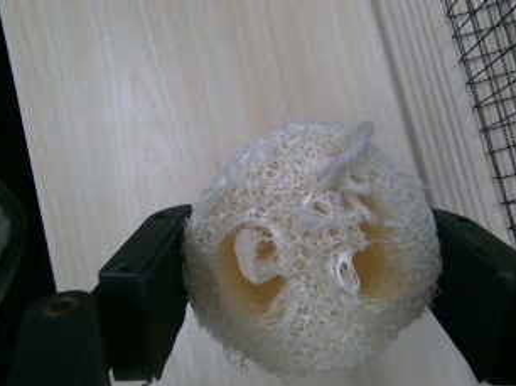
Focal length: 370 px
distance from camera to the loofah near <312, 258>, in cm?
Approximately 7.2 cm.
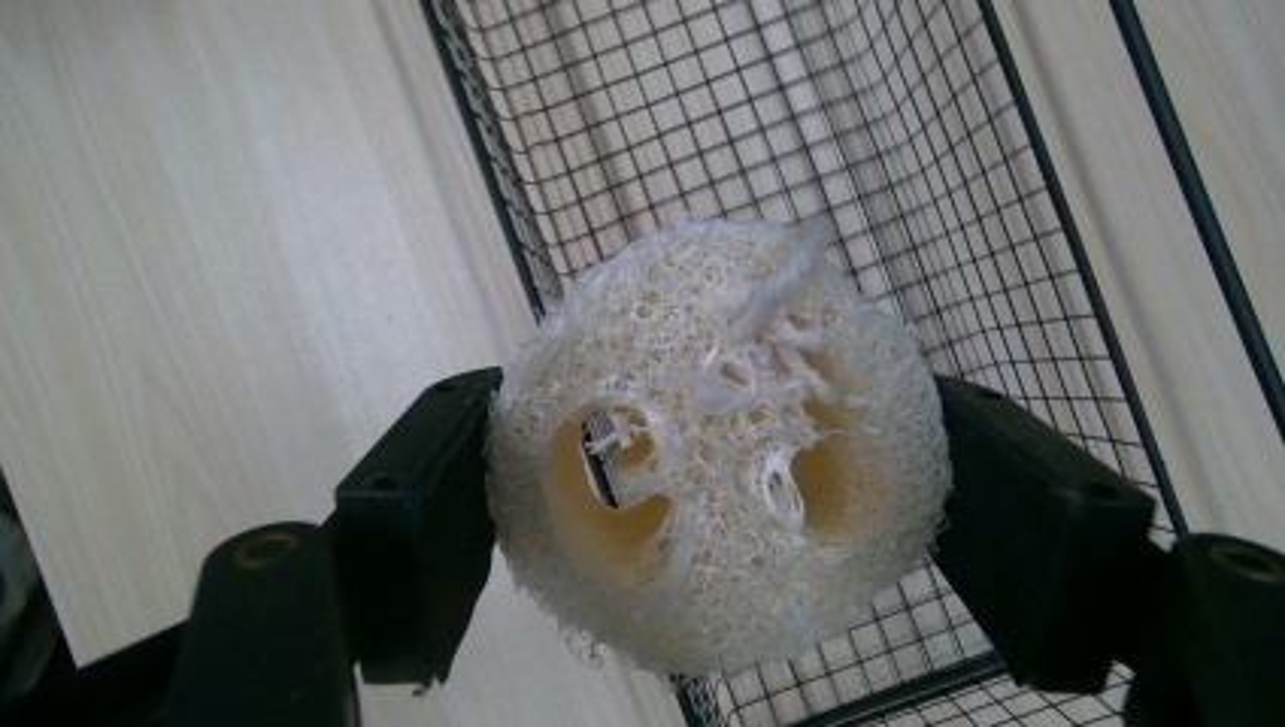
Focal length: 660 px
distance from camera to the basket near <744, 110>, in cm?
Approximately 26.0 cm.
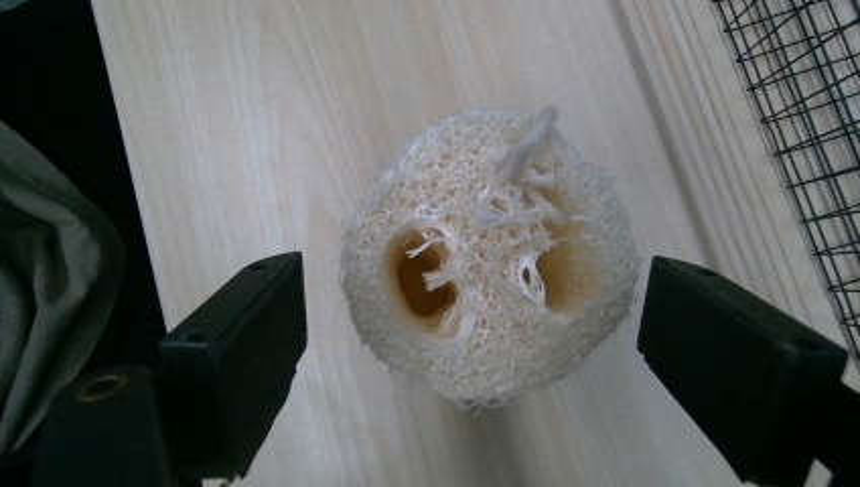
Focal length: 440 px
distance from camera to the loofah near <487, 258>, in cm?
Approximately 9.1 cm.
